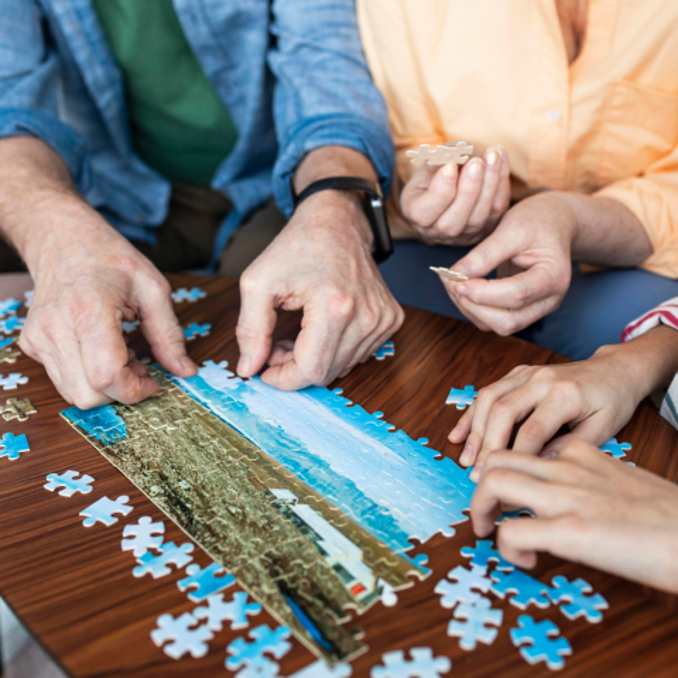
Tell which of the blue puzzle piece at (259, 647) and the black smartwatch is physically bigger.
black smartwatch
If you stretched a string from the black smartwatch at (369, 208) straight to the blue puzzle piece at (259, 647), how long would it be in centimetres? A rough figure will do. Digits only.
34
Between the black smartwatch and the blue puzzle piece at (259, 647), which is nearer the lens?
blue puzzle piece
